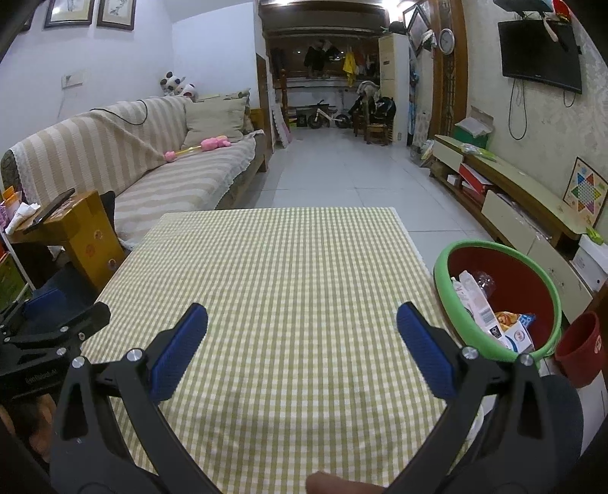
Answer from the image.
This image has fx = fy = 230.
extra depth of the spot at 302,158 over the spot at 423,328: 227 centimeters
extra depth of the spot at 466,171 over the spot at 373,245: 90 centimeters
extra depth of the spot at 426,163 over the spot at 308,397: 188 centimeters
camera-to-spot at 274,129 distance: 271 centimeters
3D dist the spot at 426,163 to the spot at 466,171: 86 centimeters
